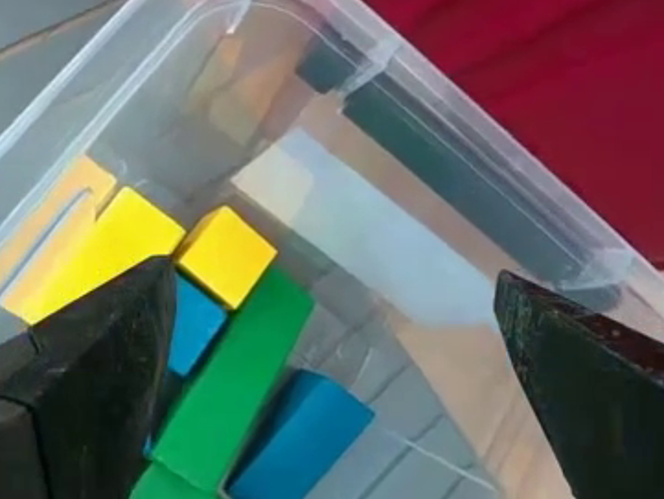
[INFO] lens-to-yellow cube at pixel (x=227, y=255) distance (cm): 23
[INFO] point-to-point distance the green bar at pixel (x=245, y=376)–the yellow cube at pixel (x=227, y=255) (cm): 5
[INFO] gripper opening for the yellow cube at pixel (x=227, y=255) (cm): 3
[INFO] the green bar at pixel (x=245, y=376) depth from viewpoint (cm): 23
